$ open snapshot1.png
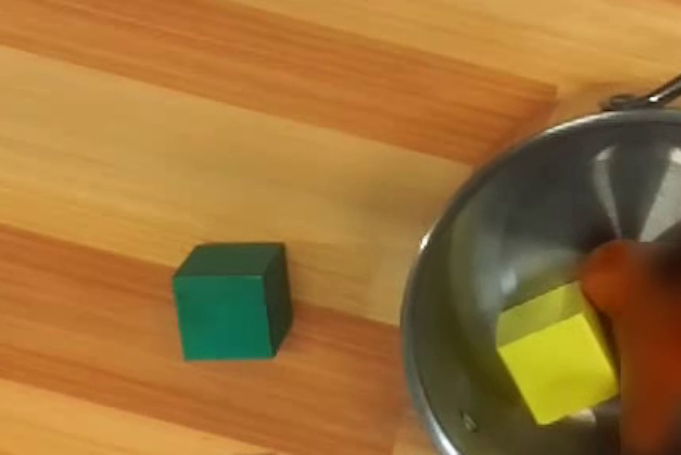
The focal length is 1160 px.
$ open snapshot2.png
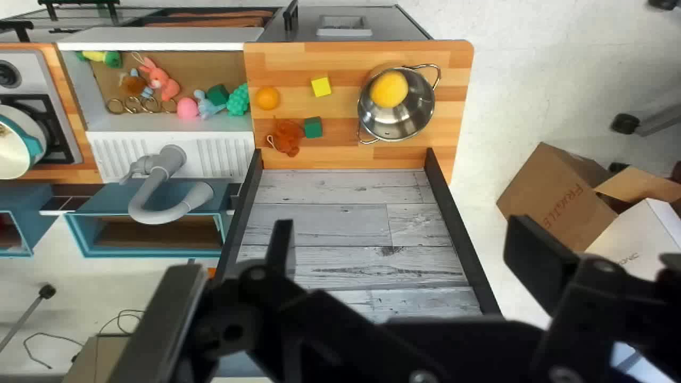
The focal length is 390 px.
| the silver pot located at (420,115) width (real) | 135mm |
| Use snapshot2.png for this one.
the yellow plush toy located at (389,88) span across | 65mm |
